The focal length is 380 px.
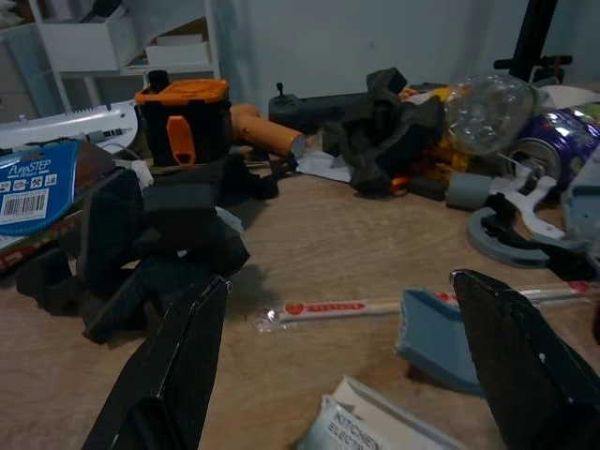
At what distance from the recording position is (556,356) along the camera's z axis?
6.8 cm

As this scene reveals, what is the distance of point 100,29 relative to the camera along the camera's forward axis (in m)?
0.996

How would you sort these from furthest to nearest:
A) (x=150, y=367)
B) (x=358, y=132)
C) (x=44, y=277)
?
(x=358, y=132) > (x=44, y=277) > (x=150, y=367)

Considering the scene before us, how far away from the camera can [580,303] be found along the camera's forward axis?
8.65 inches

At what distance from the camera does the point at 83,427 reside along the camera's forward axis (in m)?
0.167

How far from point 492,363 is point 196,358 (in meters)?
0.065

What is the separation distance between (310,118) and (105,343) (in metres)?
0.314

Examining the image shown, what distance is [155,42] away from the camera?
41.89 inches

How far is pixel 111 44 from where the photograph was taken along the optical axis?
1.021 metres

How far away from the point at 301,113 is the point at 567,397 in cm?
39.6

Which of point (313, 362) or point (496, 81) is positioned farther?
point (496, 81)

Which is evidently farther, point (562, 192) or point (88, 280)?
point (562, 192)

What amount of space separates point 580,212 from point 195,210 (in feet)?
0.883

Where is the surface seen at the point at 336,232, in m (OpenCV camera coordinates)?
(0.025, 0.005, 0.288)

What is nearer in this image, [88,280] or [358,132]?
[88,280]

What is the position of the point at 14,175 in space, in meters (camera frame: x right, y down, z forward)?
(-0.213, -0.037, 0.275)

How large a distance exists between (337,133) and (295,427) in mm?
256

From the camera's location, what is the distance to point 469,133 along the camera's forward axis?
0.293 m

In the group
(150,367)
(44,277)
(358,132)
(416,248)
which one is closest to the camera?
(150,367)

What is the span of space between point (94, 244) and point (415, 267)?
0.631 feet

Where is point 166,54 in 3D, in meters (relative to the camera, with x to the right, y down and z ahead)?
(-0.396, -0.494, 1.079)

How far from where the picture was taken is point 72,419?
0.558 feet

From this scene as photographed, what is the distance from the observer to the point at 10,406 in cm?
17.8
